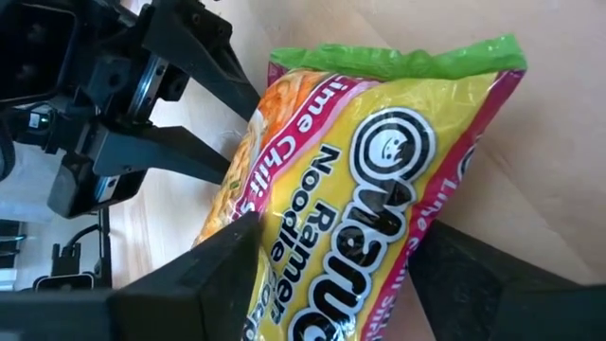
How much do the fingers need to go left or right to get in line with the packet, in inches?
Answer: right: 0.3 inches
